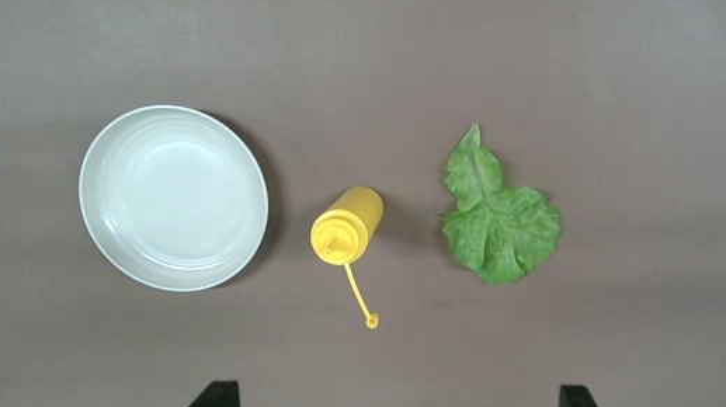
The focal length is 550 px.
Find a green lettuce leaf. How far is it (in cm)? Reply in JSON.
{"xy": [503, 229], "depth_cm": 57.6}
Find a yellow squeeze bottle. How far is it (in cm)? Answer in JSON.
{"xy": [344, 229], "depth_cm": 43.8}
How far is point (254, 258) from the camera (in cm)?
60.0
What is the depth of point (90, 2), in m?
0.551
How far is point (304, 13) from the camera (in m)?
0.551
